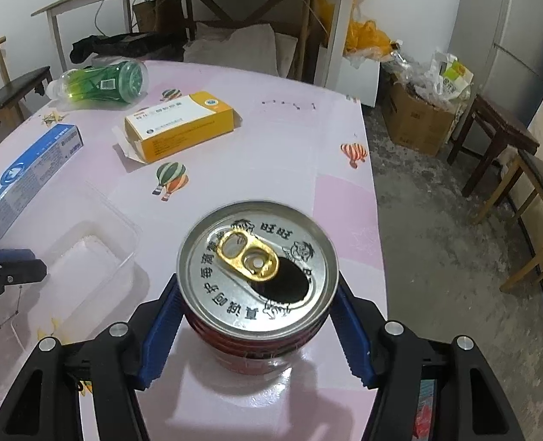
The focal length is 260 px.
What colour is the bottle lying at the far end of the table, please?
The bottle is green.
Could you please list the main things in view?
Drink can, green bottle, boxes, table, clear plastic item, stools, bags
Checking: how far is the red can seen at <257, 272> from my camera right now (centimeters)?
9.5
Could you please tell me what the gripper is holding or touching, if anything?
The gripper's two dark jaws are around a drink can.
